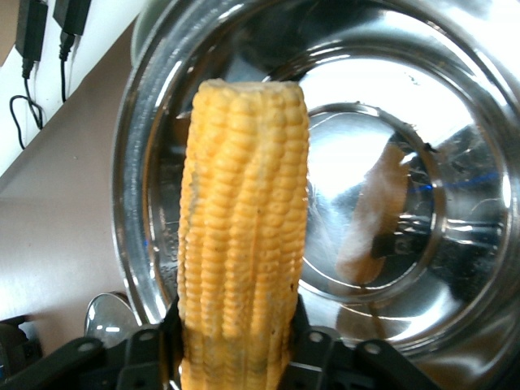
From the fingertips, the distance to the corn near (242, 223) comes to 73 mm.
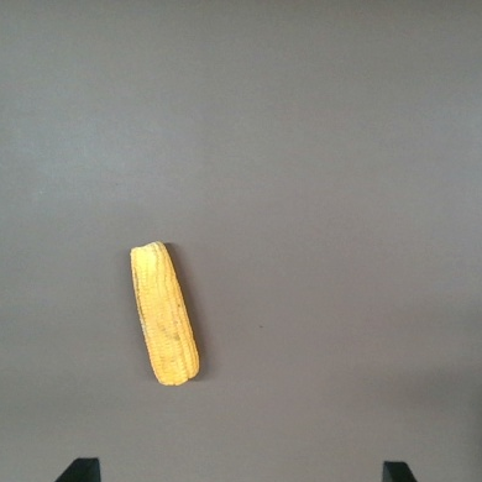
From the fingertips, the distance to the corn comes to 357 mm.
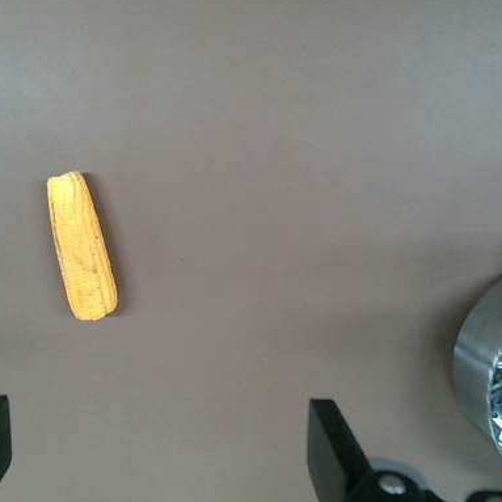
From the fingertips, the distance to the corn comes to 370 mm.
